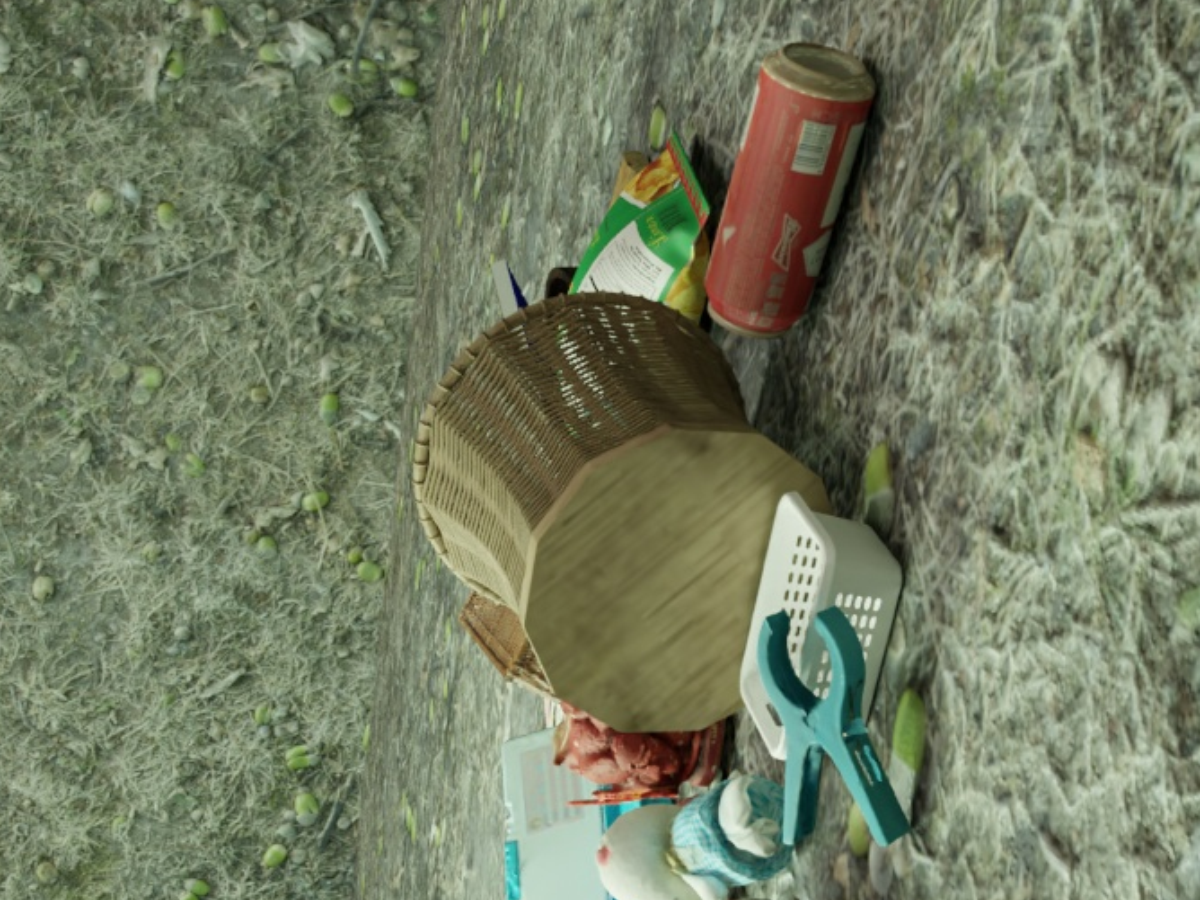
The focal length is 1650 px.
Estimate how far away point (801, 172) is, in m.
0.943
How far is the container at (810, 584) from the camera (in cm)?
88.8
